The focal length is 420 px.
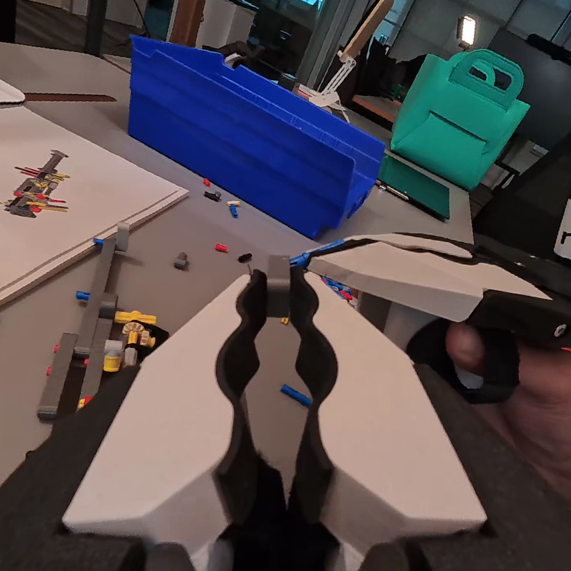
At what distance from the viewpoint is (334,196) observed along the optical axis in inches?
18.18

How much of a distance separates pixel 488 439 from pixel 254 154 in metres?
0.443

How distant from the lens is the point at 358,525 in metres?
0.065

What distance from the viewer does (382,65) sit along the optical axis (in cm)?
420.0

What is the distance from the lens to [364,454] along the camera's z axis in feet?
0.237

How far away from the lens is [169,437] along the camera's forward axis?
76 millimetres

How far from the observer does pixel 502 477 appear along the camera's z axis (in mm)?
68

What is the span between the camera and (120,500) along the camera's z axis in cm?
6.3

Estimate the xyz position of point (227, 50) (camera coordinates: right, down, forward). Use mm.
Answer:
(-105, -423, 820)

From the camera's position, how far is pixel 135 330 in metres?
0.245

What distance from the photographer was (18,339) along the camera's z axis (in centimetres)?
22.1

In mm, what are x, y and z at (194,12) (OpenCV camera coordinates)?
(-846, -2488, 4188)

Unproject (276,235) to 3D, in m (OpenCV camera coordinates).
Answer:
(-0.010, -0.050, 0.468)
